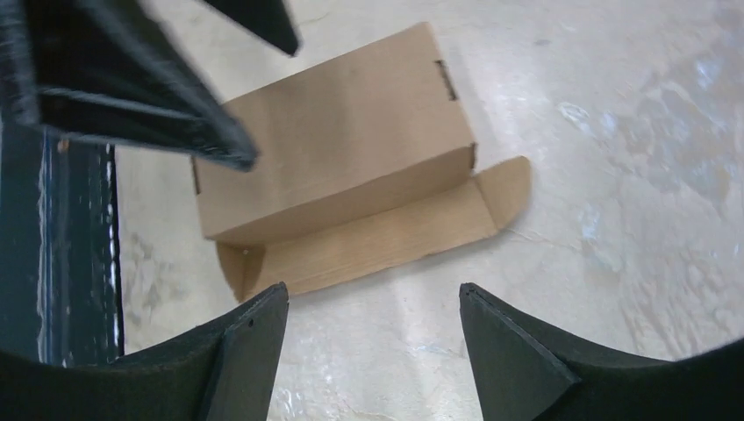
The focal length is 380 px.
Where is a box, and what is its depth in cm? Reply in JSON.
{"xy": [360, 197], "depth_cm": 24.5}
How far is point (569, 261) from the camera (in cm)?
24.7
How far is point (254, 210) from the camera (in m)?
0.24
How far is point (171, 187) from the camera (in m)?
0.32
